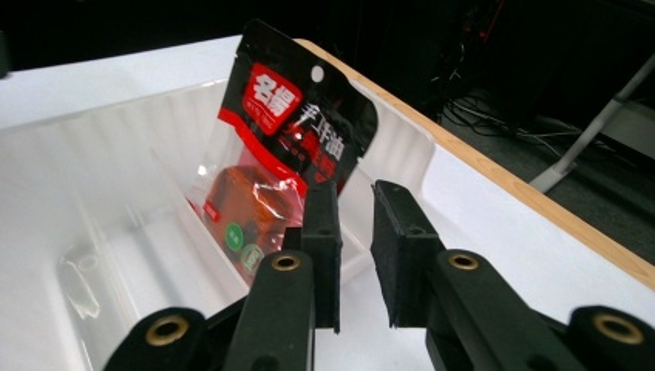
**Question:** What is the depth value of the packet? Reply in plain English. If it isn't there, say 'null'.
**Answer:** The depth is 18.8 cm.

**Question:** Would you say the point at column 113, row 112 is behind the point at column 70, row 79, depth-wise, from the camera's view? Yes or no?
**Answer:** No

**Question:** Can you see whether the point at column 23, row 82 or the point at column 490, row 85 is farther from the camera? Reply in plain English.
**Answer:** That would be the point at column 490, row 85.

